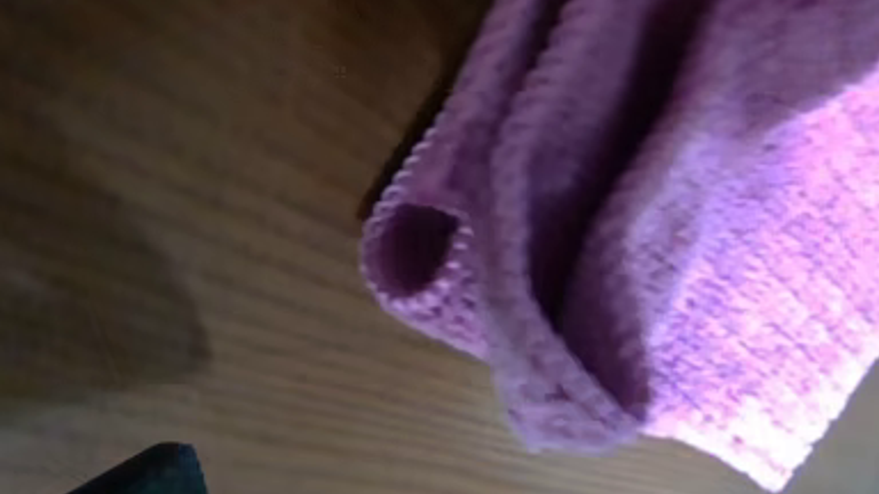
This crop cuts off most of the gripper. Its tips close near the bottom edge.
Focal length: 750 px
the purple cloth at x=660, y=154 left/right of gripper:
right
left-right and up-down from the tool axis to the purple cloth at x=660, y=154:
right: 1.7 cm; up: 3.7 cm
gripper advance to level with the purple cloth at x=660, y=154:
1.9 cm
